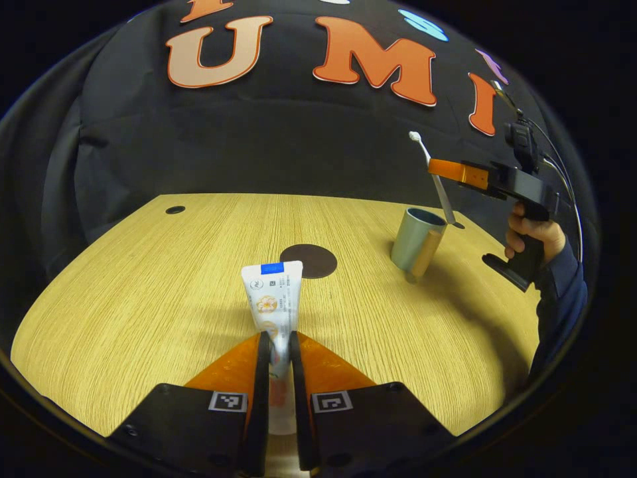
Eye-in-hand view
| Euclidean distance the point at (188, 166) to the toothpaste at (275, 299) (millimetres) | 656 |
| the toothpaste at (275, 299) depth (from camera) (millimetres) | 128 |
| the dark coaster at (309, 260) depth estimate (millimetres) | 355 |
